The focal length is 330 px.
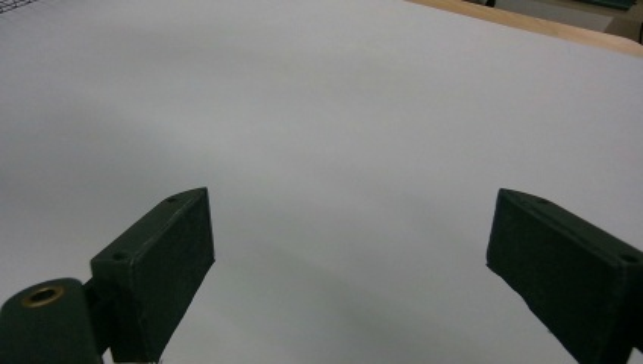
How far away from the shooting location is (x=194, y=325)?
0.138 metres

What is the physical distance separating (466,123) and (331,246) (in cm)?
13.9

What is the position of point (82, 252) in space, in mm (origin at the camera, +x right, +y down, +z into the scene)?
(-114, 34, 156)

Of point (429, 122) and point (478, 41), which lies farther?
point (478, 41)

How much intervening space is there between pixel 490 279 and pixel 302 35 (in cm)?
25.2

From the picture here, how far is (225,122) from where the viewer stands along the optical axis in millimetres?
221

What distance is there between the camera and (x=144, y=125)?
0.215 metres

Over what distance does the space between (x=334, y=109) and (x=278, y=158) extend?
6.1cm

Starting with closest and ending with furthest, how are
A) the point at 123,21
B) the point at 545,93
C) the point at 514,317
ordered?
the point at 514,317 < the point at 545,93 < the point at 123,21

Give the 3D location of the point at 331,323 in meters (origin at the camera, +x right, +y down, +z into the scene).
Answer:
(0.004, 0.061, 0.141)

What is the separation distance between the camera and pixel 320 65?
271 mm

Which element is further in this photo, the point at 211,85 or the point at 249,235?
the point at 211,85

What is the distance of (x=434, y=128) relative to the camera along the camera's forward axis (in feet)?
0.746

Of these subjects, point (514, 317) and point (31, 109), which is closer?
point (514, 317)

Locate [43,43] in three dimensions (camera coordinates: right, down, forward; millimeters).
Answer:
(-231, -115, 273)

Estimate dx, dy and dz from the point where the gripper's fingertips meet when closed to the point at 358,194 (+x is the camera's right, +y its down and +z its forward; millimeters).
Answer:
(12, 1, 74)

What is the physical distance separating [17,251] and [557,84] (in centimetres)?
37.8

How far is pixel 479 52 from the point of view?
29.9 centimetres

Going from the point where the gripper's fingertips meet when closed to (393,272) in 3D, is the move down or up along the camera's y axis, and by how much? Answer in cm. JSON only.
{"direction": "down", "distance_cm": 3.7}

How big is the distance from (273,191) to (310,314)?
0.231 feet

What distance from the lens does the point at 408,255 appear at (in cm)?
16.3

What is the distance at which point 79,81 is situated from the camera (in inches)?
9.53

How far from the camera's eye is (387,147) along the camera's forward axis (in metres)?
0.212

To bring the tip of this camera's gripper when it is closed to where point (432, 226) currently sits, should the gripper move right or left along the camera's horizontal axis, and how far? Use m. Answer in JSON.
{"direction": "right", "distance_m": 0.051}

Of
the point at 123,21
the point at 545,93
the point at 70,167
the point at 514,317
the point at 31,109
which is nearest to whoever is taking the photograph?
the point at 514,317

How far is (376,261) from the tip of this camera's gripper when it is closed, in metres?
0.061

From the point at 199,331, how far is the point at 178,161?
0.333 feet
